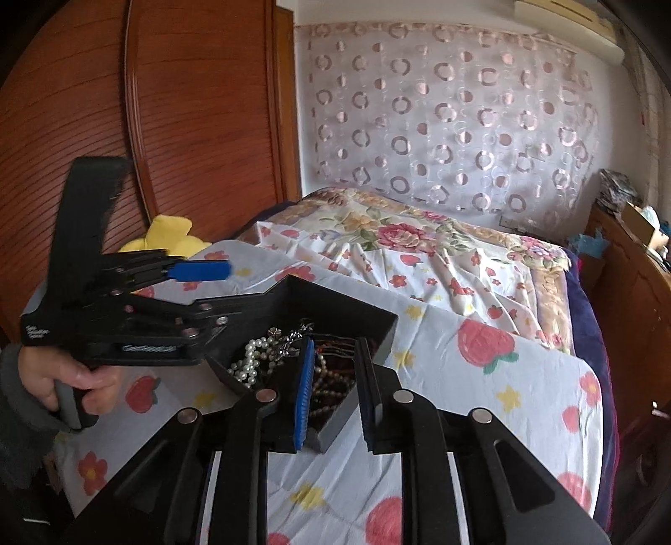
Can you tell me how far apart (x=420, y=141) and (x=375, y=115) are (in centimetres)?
38.5

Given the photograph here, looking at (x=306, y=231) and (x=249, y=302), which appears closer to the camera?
(x=249, y=302)

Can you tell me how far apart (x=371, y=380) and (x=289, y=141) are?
2206mm

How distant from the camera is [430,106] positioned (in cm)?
141.5

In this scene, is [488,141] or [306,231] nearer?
[306,231]

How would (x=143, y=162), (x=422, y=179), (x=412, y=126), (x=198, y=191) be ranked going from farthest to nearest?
(x=422, y=179), (x=412, y=126), (x=198, y=191), (x=143, y=162)

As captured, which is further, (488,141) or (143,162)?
(488,141)

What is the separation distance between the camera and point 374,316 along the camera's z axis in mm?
231

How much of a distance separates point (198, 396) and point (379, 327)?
192 millimetres

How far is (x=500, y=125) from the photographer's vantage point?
1.24 m

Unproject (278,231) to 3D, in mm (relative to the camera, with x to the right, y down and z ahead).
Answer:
(-216, -201, 980)

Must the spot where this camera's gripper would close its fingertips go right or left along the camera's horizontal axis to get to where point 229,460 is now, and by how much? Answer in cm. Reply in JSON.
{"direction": "left", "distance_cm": 2.7}

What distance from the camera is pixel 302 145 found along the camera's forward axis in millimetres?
2046

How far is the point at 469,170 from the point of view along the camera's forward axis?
154.7cm

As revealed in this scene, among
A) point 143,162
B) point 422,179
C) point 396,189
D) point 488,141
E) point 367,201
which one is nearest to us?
point 143,162

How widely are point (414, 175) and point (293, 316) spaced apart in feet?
6.04

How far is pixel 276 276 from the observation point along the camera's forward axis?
37.3cm

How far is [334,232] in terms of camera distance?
3.372ft

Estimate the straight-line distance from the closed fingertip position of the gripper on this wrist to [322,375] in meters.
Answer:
0.08

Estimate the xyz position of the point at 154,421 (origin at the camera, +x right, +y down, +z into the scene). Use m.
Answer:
(-0.180, 0.139, 0.185)

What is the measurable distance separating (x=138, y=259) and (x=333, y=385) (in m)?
0.19

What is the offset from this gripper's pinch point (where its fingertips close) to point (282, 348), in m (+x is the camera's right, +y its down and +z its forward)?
(-0.050, 0.026, 0.107)

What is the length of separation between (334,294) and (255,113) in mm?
1099

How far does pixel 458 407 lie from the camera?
200mm

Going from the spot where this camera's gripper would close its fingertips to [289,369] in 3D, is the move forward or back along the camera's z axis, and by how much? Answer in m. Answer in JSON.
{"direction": "back", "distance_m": 0.035}

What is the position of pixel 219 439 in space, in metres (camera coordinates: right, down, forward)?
(-0.035, 0.047, 0.062)

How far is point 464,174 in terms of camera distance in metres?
1.58
